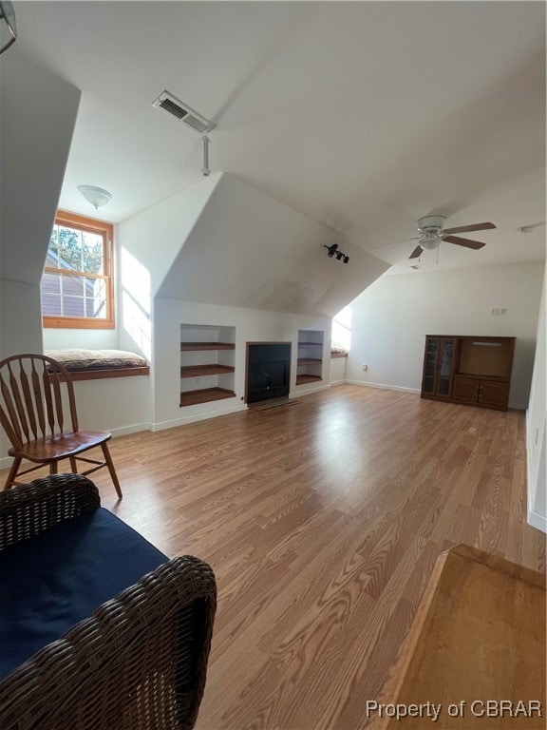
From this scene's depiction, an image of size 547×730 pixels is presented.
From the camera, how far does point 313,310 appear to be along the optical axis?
18.3ft

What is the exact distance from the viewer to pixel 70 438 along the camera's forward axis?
1.99 meters

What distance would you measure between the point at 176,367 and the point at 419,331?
5.02 m

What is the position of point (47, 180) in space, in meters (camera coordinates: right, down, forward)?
(-1.59, -1.30, 2.03)

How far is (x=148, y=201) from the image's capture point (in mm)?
3088

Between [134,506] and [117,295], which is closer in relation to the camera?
[134,506]

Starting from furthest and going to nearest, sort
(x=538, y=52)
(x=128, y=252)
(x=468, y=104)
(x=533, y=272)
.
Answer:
(x=533, y=272)
(x=128, y=252)
(x=468, y=104)
(x=538, y=52)

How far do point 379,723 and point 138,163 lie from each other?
3.23m

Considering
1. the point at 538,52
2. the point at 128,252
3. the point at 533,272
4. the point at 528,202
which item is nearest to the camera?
the point at 538,52

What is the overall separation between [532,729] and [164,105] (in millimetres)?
2667

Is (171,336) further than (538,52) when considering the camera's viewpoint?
Yes

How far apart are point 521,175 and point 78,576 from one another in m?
3.82

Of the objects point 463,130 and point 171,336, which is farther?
point 171,336

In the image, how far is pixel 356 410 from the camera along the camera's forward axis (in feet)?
15.7

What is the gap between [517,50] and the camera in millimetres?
1386

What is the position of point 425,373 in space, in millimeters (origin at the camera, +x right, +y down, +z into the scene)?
(2977, 158, 5652)

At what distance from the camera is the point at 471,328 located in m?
5.55

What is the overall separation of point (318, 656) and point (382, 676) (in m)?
0.23

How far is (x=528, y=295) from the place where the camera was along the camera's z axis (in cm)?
500

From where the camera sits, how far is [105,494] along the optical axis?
2.16 metres

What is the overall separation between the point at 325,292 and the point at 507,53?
3.73 metres

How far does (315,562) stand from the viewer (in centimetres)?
159

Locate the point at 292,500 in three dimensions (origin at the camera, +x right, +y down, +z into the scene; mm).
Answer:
(145, 1010, 2160)
